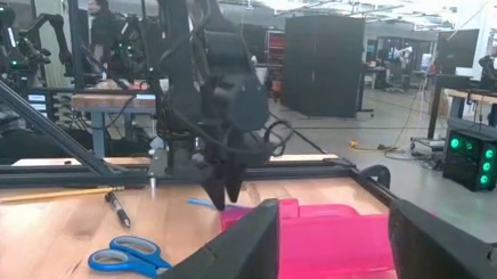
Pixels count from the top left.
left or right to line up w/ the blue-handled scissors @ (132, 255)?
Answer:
Left.
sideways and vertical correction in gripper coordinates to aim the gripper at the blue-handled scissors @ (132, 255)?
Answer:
0.215 m left, 0.210 m down.
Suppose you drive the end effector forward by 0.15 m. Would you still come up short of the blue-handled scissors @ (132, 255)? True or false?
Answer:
True.
